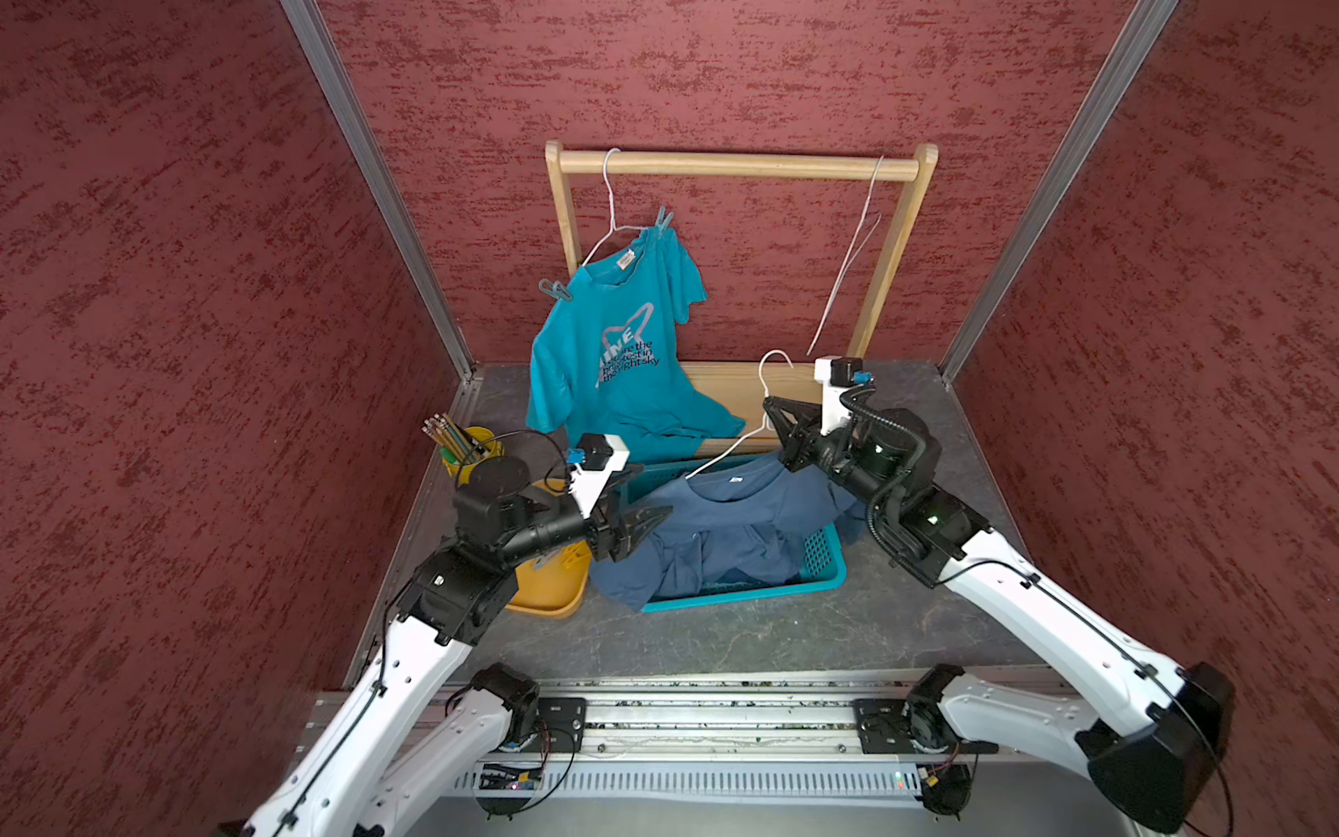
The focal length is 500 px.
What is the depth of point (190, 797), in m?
0.578
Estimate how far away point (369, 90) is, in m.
0.800
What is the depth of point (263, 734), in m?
0.676
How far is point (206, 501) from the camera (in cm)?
59.0
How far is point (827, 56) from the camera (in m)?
0.755
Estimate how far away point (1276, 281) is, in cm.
57.6
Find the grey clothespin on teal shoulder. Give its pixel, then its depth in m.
(557, 290), 0.711 m
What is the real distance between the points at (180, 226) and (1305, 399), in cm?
124.8
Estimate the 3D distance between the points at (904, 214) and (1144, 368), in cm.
41.7
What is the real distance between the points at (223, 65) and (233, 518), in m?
0.549
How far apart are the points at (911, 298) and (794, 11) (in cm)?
61.1
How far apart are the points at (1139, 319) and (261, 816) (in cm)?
115.5
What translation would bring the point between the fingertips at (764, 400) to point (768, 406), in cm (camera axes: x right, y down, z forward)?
0.4, 0.9, -1.0
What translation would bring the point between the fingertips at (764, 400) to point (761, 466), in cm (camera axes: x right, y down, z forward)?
0.2, 9.4, 4.1
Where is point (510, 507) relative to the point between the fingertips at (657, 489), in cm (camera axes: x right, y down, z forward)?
-13.3, -0.5, -14.7
